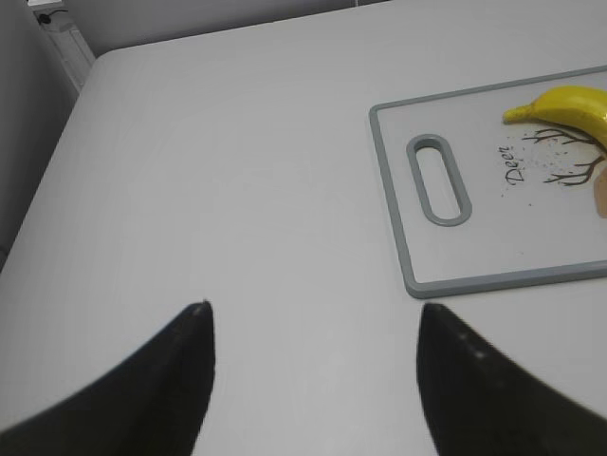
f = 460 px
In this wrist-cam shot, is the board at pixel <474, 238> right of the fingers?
yes
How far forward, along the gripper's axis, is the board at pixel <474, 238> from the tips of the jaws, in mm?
247mm
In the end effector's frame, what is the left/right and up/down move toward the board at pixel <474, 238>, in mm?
133mm right; 79mm down
